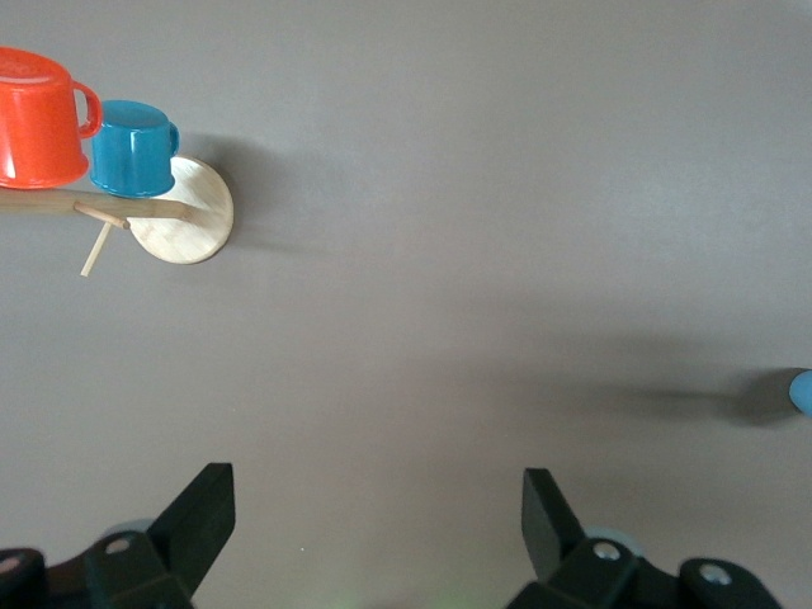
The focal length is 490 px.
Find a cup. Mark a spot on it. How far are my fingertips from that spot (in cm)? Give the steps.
Where the fingertips would meet: pixel (379, 495), depth ~ 16.4 cm
Cup: pixel (41, 133), depth ~ 32.9 cm
Ahead = object depth - fingertip depth = 32.9 - 16.4 = 16.5 cm
Right of the fingertips ~ -23.8 cm
Down from the fingertips ~ -18.1 cm
Total distance = sqrt(ahead**2 + right**2 + down**2) = sqrt(16.5**2 + (-23.8)**2 + (-18.1)**2) = 34.2 cm
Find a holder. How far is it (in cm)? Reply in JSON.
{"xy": [184, 225], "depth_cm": 60.3}
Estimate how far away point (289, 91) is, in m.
0.59
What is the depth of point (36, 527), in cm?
69.2
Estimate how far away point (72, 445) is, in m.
0.67
